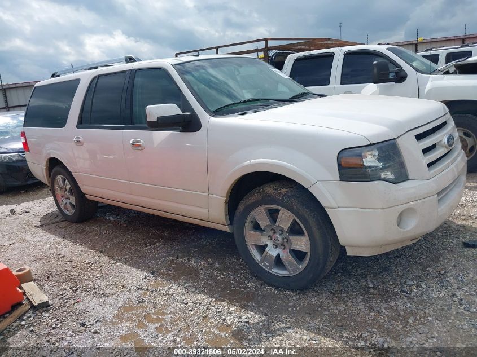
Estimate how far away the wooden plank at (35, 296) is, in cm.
327.6
